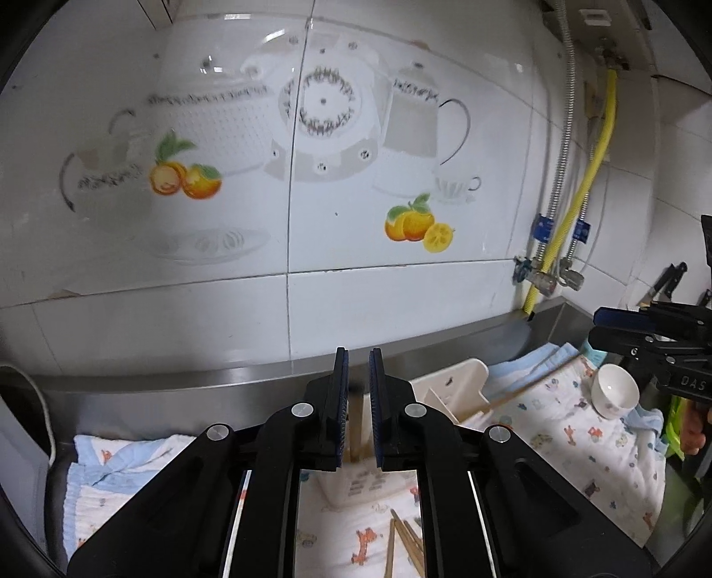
sensor-to-surface at x=248, y=233 distance (centimetres) = 22.6
3D dist the surface at x=228, y=414 to the surface at x=248, y=233 (centimetres) = 20.8
distance from camera to the surface at x=176, y=208 (centimetres) = 18.8
the surface at x=242, y=194 camera distance (centimetres) = 20.9
the surface at x=242, y=245 camera depth (centimetres) = 22.9
the surface at x=383, y=233–the surface at x=173, y=170 distance (centimetres) = 21.2
